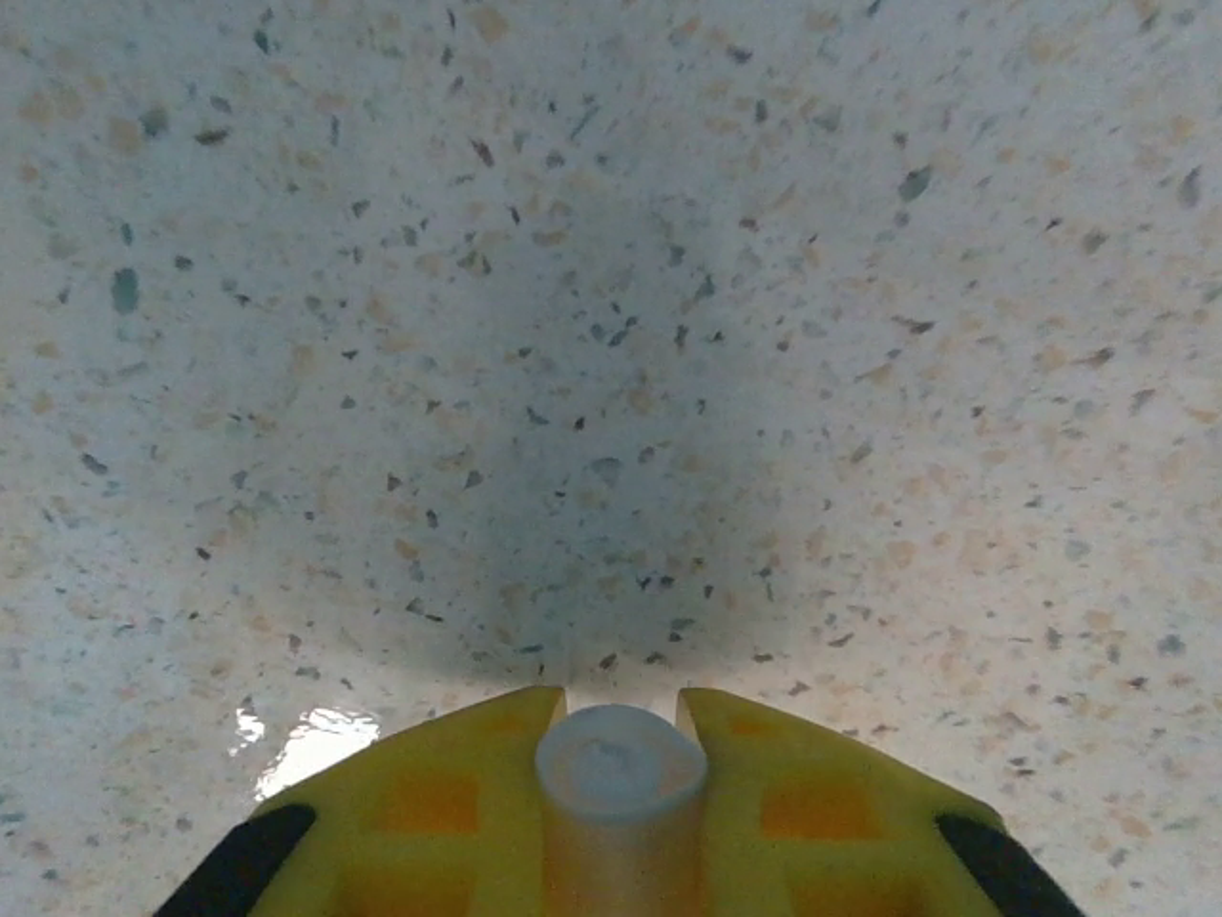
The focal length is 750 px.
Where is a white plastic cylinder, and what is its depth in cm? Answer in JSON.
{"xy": [621, 774], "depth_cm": 6.8}
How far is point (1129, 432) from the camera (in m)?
0.095
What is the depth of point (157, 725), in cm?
10.2
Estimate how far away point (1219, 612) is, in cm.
10.1
